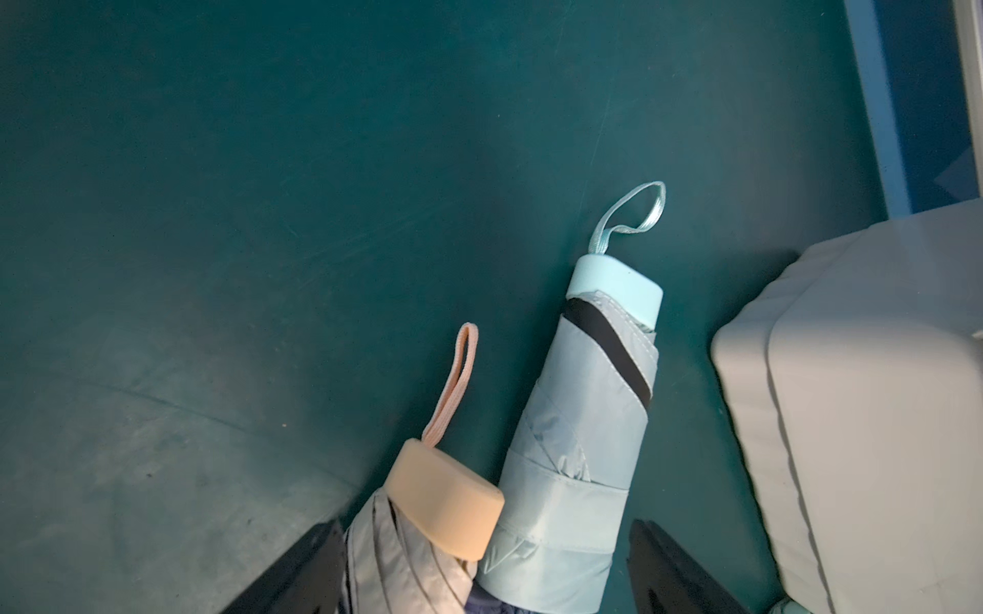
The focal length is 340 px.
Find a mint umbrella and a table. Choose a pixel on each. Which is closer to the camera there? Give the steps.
Mint umbrella: pixel (579, 426), depth: about 15.2 cm
Table: pixel (266, 212), depth: about 13.1 cm
Comparison: 13.1 < 15.2
Answer: table
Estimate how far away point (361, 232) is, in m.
0.145
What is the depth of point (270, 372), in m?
0.133
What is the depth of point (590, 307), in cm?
16.2
